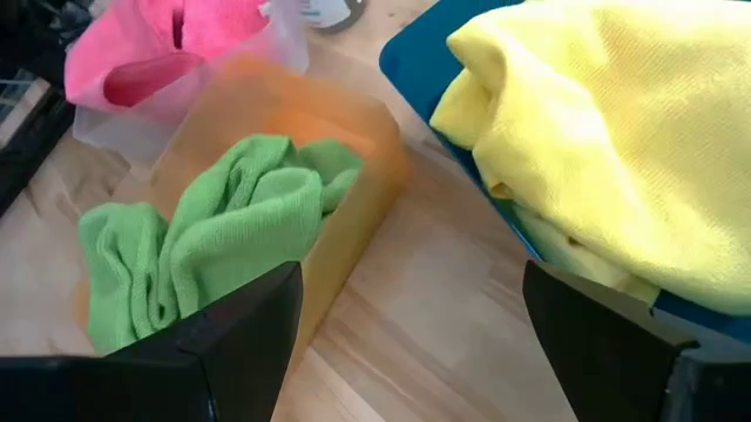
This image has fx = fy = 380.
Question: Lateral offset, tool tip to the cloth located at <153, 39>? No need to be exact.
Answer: About 0.25 metres left.

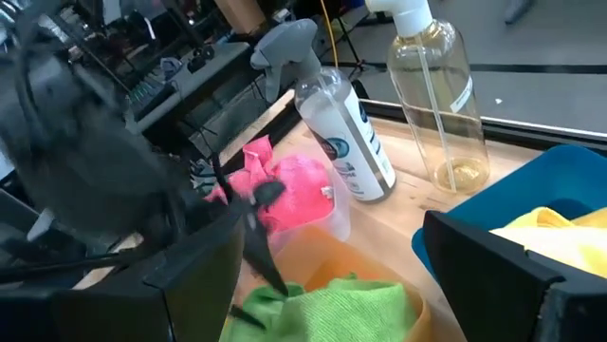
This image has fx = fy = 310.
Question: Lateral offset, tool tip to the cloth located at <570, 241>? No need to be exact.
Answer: About 0.18 metres right.

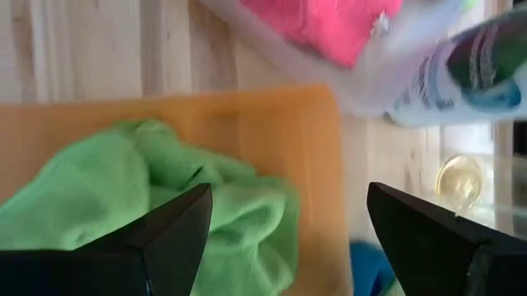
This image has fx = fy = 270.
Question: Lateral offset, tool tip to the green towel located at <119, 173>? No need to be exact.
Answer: About 0.10 metres left.

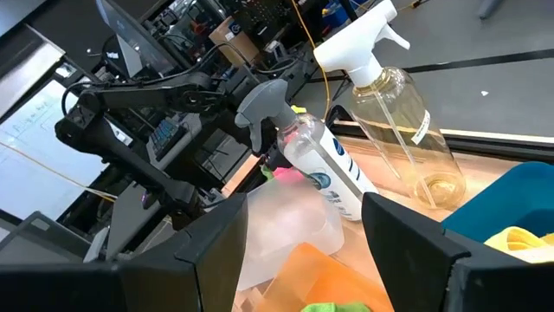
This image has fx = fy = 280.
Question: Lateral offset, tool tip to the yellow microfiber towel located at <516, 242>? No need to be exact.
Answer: About 0.20 metres right.

